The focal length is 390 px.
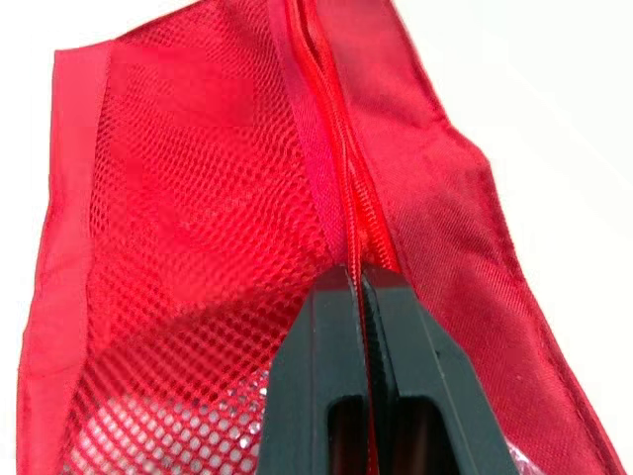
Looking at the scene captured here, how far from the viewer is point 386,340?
66 mm

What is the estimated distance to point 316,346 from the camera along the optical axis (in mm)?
64

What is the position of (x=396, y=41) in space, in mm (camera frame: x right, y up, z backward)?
(27, 71, -140)

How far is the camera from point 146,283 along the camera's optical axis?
0.120 m

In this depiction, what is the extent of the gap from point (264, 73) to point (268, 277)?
0.074 metres

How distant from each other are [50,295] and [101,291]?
27 millimetres

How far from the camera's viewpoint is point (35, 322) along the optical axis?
137 mm

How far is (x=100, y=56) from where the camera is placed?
0.178m

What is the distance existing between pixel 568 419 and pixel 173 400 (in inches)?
3.76

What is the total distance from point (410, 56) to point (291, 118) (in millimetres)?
52

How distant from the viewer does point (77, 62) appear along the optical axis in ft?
0.594

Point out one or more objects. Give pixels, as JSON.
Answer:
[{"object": "red mesh pocket", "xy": [187, 197]}]

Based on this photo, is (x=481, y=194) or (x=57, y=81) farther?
(x=57, y=81)

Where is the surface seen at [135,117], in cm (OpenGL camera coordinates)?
(-7.5, 4.9, -15.7)

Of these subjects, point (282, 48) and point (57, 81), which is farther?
point (57, 81)

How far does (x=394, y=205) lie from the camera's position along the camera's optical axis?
0.111 meters

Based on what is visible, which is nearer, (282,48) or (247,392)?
(247,392)

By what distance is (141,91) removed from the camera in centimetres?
16.1
